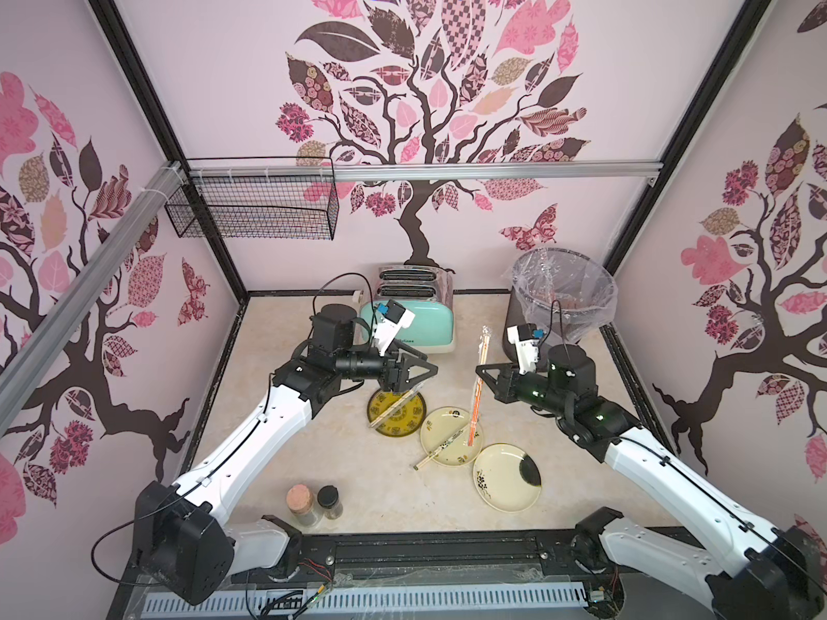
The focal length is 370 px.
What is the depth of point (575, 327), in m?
0.883
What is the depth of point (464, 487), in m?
0.851
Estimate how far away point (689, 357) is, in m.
0.831
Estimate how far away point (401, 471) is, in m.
0.869
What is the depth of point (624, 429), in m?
0.545
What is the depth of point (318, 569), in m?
0.730
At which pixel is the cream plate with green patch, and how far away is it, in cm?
(506, 478), 85.9 cm
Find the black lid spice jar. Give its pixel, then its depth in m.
(328, 495), 0.739 m
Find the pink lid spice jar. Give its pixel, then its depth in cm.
(300, 498), 72.6 cm
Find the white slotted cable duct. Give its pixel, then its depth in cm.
(566, 594), 72.0 cm
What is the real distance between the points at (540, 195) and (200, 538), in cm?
103.9
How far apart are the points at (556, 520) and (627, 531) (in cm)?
21.3
